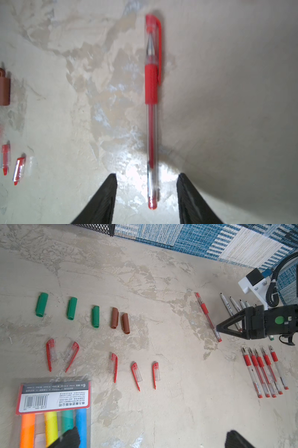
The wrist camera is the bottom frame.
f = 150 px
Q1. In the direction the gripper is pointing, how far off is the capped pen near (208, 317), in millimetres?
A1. 368 millimetres.

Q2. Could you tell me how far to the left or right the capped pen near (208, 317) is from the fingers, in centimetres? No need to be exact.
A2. 16 centimetres right.

